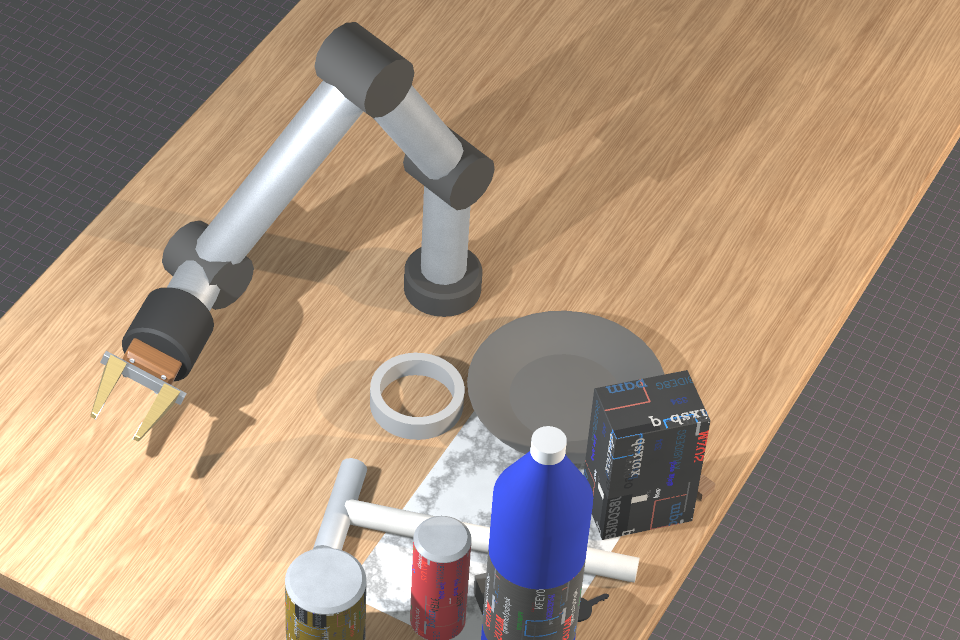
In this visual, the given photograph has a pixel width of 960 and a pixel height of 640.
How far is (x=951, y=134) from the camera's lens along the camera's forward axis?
2.85 metres

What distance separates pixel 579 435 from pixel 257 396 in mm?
331

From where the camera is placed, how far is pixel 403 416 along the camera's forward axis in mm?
2502

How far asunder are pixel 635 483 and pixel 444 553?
0.23 m

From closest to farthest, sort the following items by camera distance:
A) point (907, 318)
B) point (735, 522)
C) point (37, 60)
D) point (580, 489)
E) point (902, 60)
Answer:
point (580, 489), point (902, 60), point (735, 522), point (907, 318), point (37, 60)

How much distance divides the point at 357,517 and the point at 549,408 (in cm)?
24.8

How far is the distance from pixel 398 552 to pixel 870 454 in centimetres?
131.5

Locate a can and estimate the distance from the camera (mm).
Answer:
(325, 596), 2246 mm

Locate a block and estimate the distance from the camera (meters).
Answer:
(705, 487), 2.476 meters

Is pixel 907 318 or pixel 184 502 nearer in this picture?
pixel 184 502

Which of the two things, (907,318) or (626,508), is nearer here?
(626,508)

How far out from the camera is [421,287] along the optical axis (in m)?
2.61

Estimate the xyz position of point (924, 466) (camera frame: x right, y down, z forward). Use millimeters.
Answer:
(635, 209, 3558)

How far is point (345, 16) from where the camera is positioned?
293.6 centimetres

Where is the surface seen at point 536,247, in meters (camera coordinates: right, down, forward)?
(0.061, -0.079, 2.700)

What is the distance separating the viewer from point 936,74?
9.569 feet

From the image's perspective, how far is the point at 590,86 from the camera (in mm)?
2875

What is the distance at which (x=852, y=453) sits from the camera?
356.7cm

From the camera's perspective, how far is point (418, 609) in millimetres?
2321
